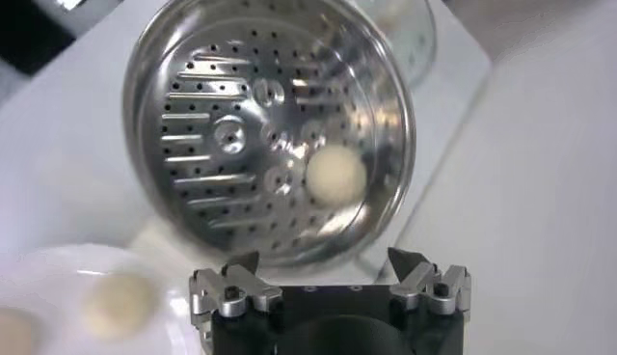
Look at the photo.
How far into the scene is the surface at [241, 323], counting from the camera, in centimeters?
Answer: 14.1 centimeters
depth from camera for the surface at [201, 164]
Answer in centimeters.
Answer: 34.0 centimeters
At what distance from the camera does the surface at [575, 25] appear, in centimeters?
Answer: 72.3 centimeters
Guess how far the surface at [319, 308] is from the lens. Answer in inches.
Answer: 5.9 inches
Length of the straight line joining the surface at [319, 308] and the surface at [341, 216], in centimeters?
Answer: 21.5 centimeters
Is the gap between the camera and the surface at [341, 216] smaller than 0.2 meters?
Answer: no
